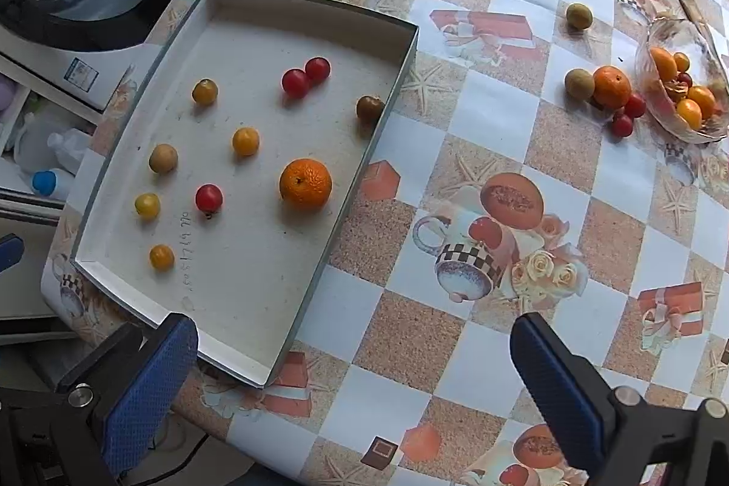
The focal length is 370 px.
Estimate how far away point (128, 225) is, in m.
0.292
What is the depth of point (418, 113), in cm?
28.5
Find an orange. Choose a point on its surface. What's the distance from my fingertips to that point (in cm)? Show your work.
Where the fingertips would meet: at (355, 313), depth ≈ 12.9 cm
Orange: at (305, 181), depth ≈ 25.0 cm
Ahead = object depth − fingertip depth = 25.0 − 12.9 = 12.1 cm
Right of the fingertips ≈ -3.2 cm
Down from the fingertips ≈ -5.6 cm
Distance = √(ahead² + right² + down²) = √(12.1² + (-3.2)² + (-5.6)²) = 13.7 cm
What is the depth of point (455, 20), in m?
0.294
